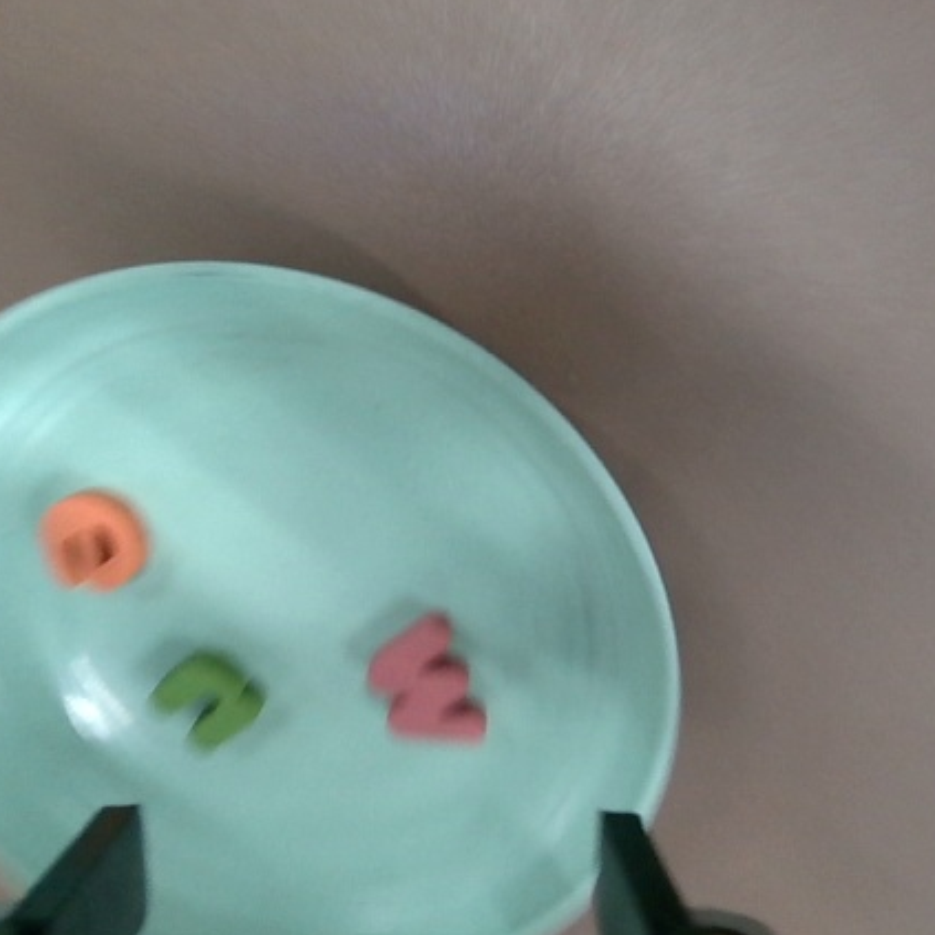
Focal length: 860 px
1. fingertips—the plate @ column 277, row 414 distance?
9.6 cm
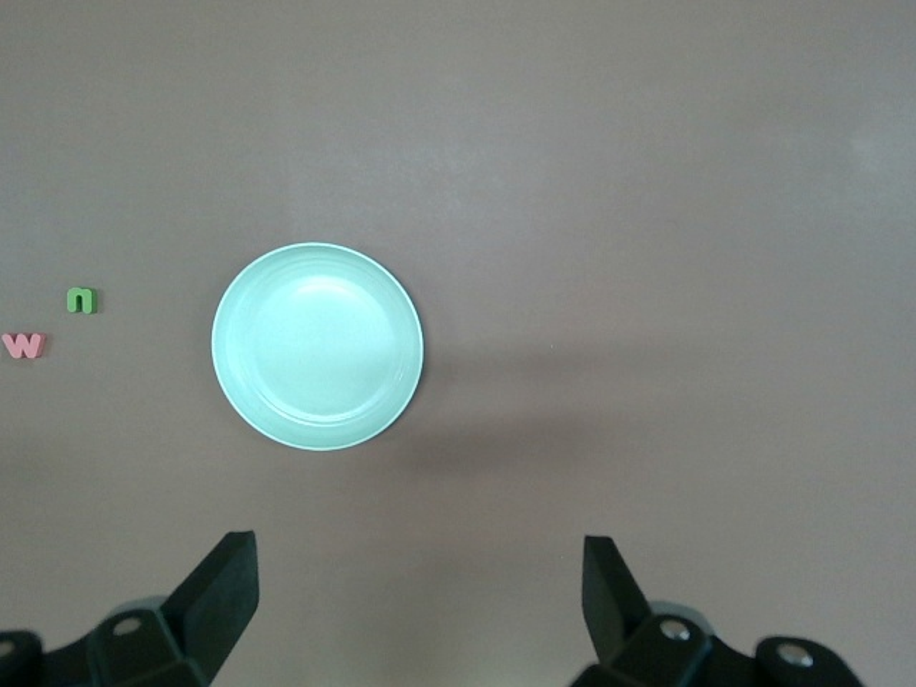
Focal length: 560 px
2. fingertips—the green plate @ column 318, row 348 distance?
40.6 cm
